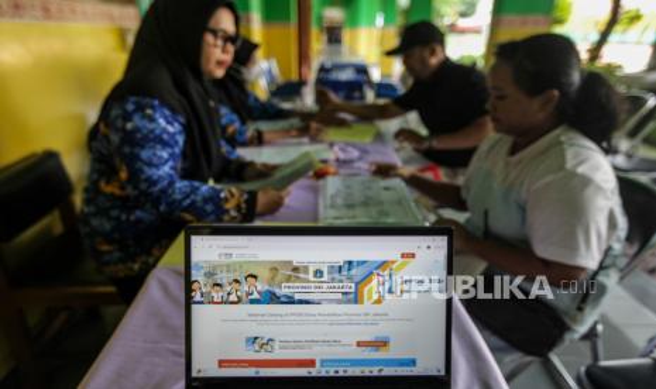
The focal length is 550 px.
Q1. Calculate the distance from the woman in white shirt at x=541, y=178 to the stack of papers at x=367, y=202. (in m) A rough figure will do.
A1. 0.5 m

Q2. Say which is more distant from the camera: the man wearing cap at x=430, y=99 or the stack of papers at x=367, y=202.
A2. The man wearing cap

Q3. Which is at a greater distance from the camera, the spot at pixel x=55, y=269 or the spot at pixel x=541, y=97?
A3. The spot at pixel x=55, y=269

Q4. Pick the farther one: the woman in white shirt at x=541, y=178 or the spot at pixel x=35, y=261.
A4. The spot at pixel x=35, y=261

Q5. depth from camera for the spot at pixel x=244, y=306
(in m) A rough figure will do.
A5. 1.1 m

